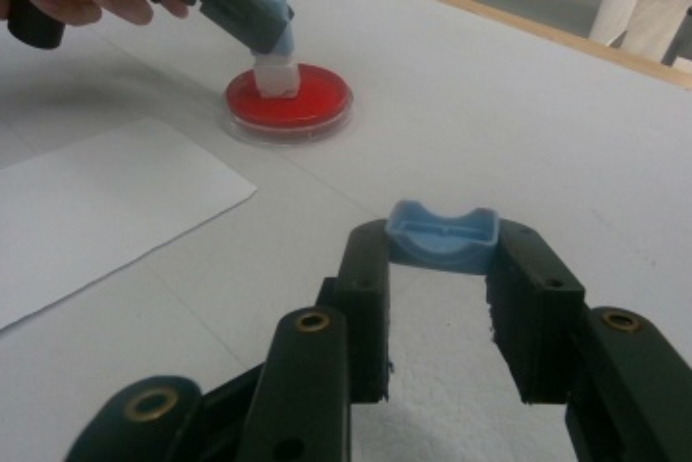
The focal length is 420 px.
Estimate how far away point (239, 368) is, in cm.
15.1
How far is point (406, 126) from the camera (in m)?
0.273
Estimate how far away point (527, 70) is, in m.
0.347
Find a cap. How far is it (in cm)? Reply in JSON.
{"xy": [441, 235], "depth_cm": 8.4}
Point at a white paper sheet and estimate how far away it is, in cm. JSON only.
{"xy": [83, 210], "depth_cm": 19.7}
